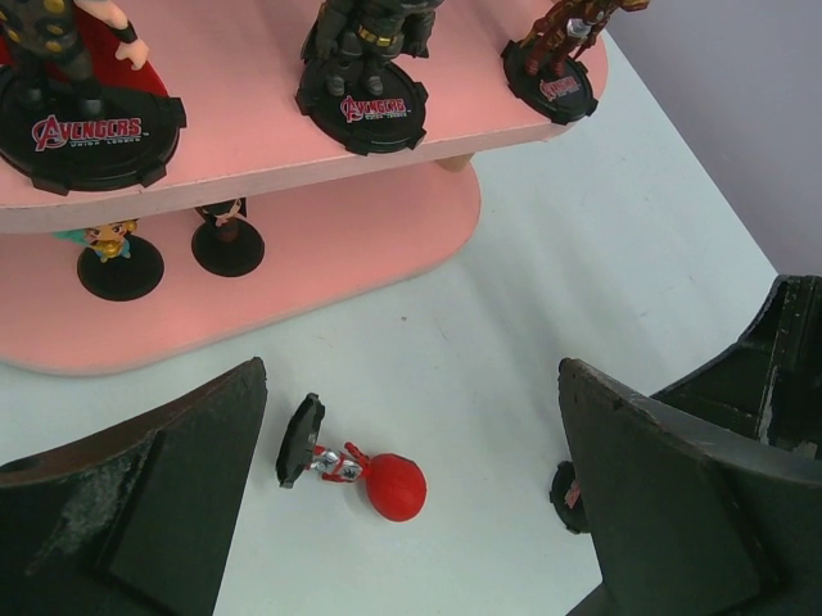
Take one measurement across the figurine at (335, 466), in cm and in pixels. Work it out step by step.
Physical size ~ 9.6 cm
Opposite edges: (286, 432), (411, 518)
Size in pixels = sqrt((411 - 286)**2 + (518 - 432)**2) = 152 px
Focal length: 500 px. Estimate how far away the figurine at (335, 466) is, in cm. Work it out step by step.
Distance from the camera = focal length * physical size / size in pixels = 500 * 9.6 / 152 = 31.6 cm
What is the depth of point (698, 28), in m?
0.701
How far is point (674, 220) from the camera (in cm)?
60.5
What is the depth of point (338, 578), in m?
0.313
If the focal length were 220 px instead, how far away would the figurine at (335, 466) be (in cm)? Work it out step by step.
Distance from the camera = focal length * physical size / size in pixels = 220 * 9.6 / 152 = 13.9 cm
